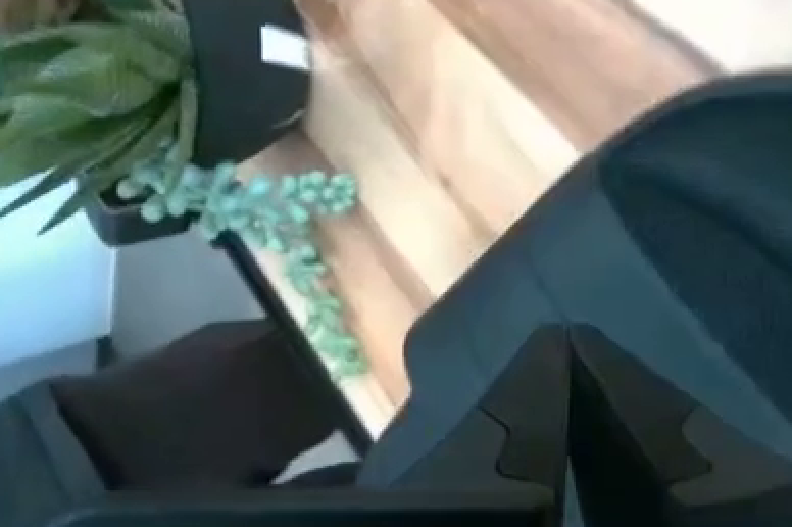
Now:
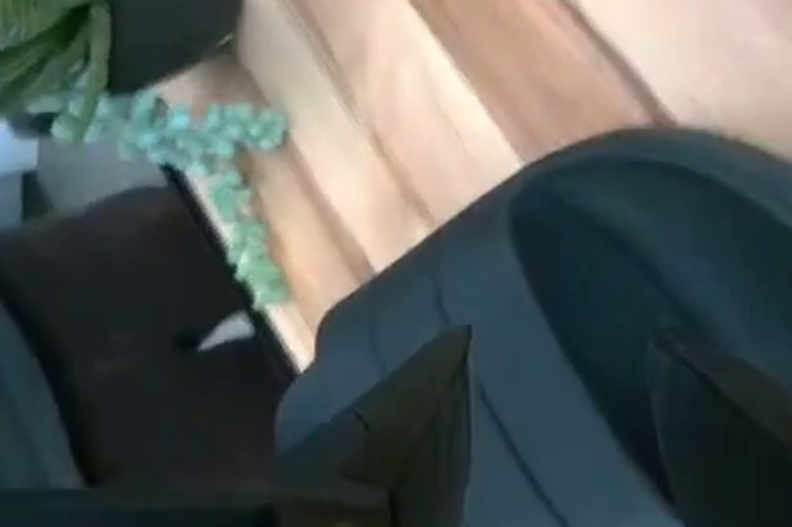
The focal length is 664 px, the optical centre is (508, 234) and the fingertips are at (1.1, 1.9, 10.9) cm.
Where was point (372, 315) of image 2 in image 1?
[464, 323]
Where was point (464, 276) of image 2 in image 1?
[561, 248]
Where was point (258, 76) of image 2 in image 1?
[328, 150]
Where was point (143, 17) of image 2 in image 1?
[225, 84]
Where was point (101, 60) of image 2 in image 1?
[189, 127]
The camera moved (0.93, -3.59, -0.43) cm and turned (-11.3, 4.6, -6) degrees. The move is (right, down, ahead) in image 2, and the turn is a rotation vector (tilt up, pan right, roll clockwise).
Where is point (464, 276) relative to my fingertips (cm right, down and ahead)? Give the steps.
Match in image 1: (561, 248)
Lens distortion: small
Corrected for the turn = (561, 248) rotated by (11.3, -4.6, 6) degrees = (513, 119)
Disparity in y = 119 - 276 = -157 px
Pixels from centre = 119 - 234 = -115 px
Depth = (focal length * move down - pixels from centre * move ahead) / disparity = (664 * (-3.59) - (-115) * (-0.43)) / (-157) = (-2383.76 - 49.45) / (-157) = -2433.21 / (-157) = 15.5 cm
Right of the camera = (x - centre x) * depth / focal length = (464 - 508) * 15.5 / 664 = -1.0 cm
Down from the camera = (y - centre y) * depth / focal length = (276 - 234) * 15.5 / 664 = 1.0 cm
From the fingertips = (right, down, depth) - fingertips = (-1.0, 1.0, 15.5) - (1.1, 1.9, 10.9) = (-2.1, -0.9, 4.6) cm
Would the fingertips close on that exact spot? no
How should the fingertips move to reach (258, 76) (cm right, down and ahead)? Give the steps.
Match in image 1: (328, 150)
Lens distortion: small
Corrected for the turn = (328, 150) rotated by (11.3, -4.6, 6) degrees = (276, -15)
Disparity in y = -15 - 76 = -91 px
Pixels from centre = -15 - 234 = -249 px
Depth = (focal length * move down - pixels from centre * move ahead) / disparity = (664 * (-3.59) - (-249) * (-0.43)) / (-91) = (-2383.76 - 107.07) / (-91) = -2490.83 / (-91) = 27.4 cm
Right of the camera = (x - centre x) * depth / focal length = (258 - 508) * 27.4 / 664 = -10.3 cm
Down from the camera = (y - centre y) * depth / focal length = (76 - 234) * 27.4 / 664 = -6.5 cm
From the fingertips = (right, down, depth) - fingertips = (-10.3, -6.5, 27.4) - (1.1, 1.9, 10.9) = (-11.4, -8.4, 16.5) cm
Would the fingertips close on that exact spot? no
